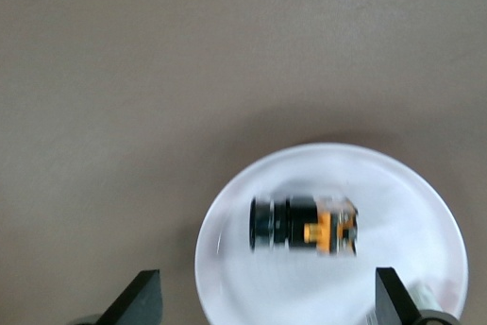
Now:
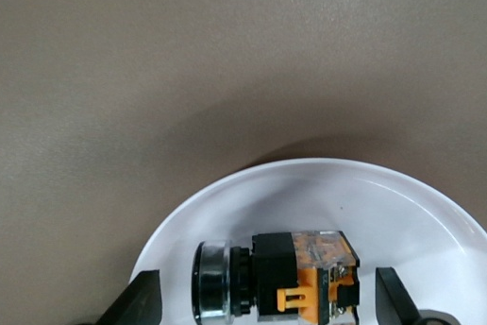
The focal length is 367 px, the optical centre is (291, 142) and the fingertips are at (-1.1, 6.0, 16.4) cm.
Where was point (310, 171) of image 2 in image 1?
[327, 153]
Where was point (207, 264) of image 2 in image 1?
[259, 210]
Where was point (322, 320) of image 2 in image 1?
[332, 248]
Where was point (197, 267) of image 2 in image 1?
[253, 212]
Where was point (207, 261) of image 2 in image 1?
[259, 209]
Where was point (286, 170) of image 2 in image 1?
[311, 152]
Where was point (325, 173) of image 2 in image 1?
[337, 155]
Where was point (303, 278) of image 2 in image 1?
[321, 221]
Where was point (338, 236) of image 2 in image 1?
[344, 199]
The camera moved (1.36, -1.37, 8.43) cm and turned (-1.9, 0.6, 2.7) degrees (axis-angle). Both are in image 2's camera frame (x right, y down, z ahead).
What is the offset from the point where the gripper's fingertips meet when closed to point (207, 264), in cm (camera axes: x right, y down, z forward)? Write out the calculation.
Same point in image 1: (259, 210)
Lens distortion: small
Corrected for the turn = (259, 210) rotated by (1.9, -0.6, -2.7) degrees = (258, 199)
Parallax in y = 199 - 264 = -65 px
Pixels from centre = 199 - 142 = 57 px
Depth = (focal length * move down - pixels from centre * move ahead) / parallax = (367 * (-1.37) - 57 * 8.43) / (-65) = (-502.79 - 480.51) / (-65) = -983.3 / (-65) = 15.1 cm
Right of the camera = (x - centre x) * depth / focal length = (207 - 291) * 15.1 / 367 = -3.5 cm
Down from the camera = (y - centre y) * depth / focal length = (264 - 142) * 15.1 / 367 = 5.0 cm
From the fingertips = (right, down, depth) - fingertips = (-3.5, 5.0, 15.1) - (-1.1, 6.0, 16.4) = (-2.4, -1.0, -1.3) cm
Between the fingers? maybe
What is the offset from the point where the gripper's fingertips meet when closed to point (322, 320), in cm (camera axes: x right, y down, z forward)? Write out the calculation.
Same point in image 1: (332, 248)
Lens distortion: small
Corrected for the turn = (332, 248) rotated by (1.9, -0.6, -2.7) degrees = (332, 233)
Parallax in y = 233 - 320 = -87 px
Pixels from centre = 233 - 142 = 91 px
Depth = (focal length * move down - pixels from centre * move ahead) / parallax = (367 * (-1.37) - 91 * 8.43) / (-87) = (-502.79 - 767.13) / (-87) = -1269.92 / (-87) = 14.6 cm
Right of the camera = (x - centre x) * depth / focal length = (322 - 291) * 14.6 / 367 = 1.2 cm
Down from the camera = (y - centre y) * depth / focal length = (320 - 142) * 14.6 / 367 = 7.1 cm
From the fingertips = (right, down, depth) - fingertips = (1.2, 7.1, 14.6) - (-1.1, 6.0, 16.4) = (2.3, 1.1, -1.8) cm
Between the fingers? maybe
